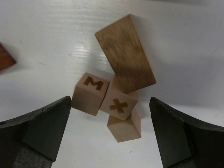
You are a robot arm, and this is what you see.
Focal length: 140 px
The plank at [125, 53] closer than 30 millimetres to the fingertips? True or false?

false

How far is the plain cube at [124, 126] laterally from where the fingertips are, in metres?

It's 0.016 metres right.

